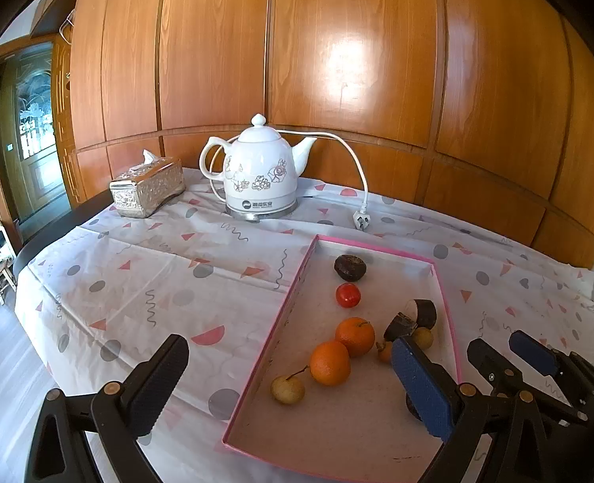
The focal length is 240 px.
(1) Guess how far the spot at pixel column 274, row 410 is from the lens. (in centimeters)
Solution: 16.7 cm.
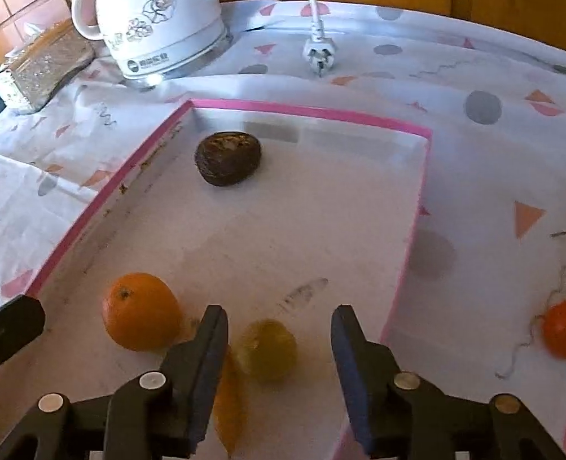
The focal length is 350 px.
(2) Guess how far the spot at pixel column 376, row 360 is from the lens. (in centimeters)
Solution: 8.5 cm.
